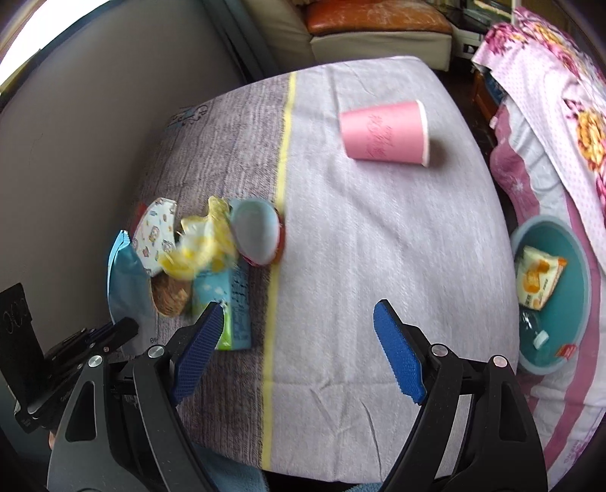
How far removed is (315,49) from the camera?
29.42 inches

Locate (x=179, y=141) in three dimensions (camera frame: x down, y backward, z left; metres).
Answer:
(-0.203, -0.386, 0.236)

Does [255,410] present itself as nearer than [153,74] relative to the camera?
Yes

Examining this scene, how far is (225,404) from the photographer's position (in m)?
0.208

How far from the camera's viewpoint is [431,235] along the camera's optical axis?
203 mm

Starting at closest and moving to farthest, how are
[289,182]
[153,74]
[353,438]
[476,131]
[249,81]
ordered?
1. [353,438]
2. [289,182]
3. [153,74]
4. [476,131]
5. [249,81]

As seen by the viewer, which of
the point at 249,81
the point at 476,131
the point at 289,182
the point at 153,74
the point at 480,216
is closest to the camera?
the point at 480,216

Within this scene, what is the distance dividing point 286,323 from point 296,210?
0.121 meters

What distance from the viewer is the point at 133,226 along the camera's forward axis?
1.146ft

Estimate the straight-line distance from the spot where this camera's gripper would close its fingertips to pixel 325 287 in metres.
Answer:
0.095

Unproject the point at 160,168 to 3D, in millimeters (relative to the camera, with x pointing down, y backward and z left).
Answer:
(-145, -375, 267)

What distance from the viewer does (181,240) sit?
215 mm

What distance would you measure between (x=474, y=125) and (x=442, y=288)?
1016 mm

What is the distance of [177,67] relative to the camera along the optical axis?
1.740ft

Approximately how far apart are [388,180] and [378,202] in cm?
2.9

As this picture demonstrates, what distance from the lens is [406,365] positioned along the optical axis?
2.94 inches

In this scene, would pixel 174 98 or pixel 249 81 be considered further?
pixel 249 81

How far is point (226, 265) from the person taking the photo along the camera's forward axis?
0.693 feet

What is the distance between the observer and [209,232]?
0.689ft

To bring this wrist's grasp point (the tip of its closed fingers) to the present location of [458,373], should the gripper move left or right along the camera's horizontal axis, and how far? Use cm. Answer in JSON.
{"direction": "right", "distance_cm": 5.4}

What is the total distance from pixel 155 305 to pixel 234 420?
0.171m

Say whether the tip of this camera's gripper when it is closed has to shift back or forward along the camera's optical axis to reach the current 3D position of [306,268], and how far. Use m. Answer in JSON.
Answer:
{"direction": "forward", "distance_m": 0.103}

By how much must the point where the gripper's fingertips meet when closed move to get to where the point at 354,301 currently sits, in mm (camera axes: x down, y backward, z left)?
(17, -78, -50)

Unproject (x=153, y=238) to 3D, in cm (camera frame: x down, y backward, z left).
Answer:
(-0.7, -25.7, 18.7)

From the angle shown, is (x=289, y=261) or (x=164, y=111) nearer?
(x=289, y=261)

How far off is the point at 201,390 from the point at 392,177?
0.331 m

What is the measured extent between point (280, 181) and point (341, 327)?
179 mm
